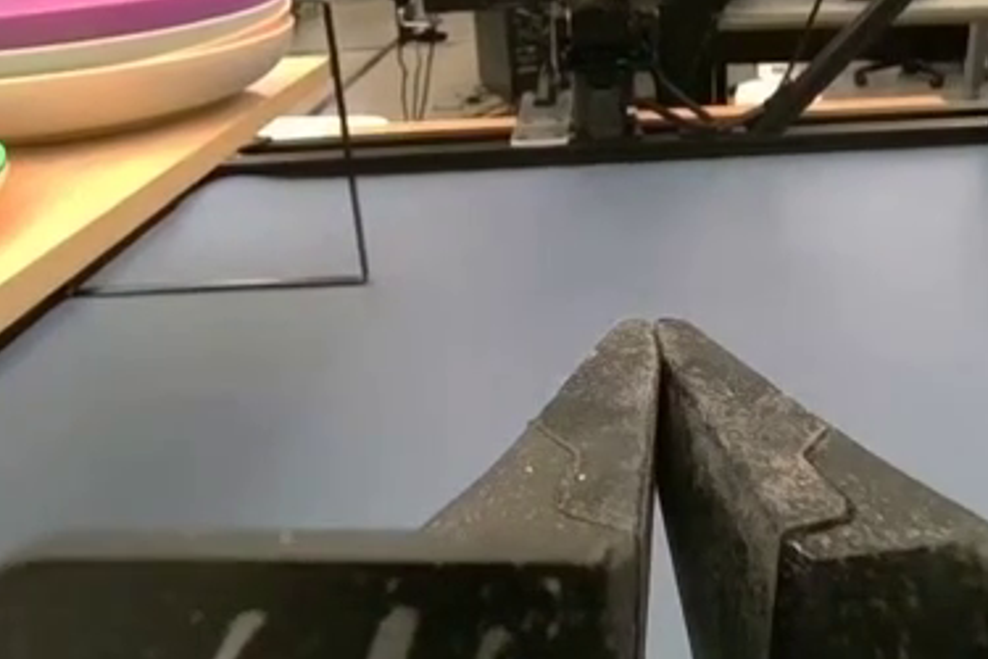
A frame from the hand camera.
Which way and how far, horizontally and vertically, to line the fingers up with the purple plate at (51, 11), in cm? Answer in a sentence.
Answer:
Shift 20.0 cm to the left and 2.3 cm up.
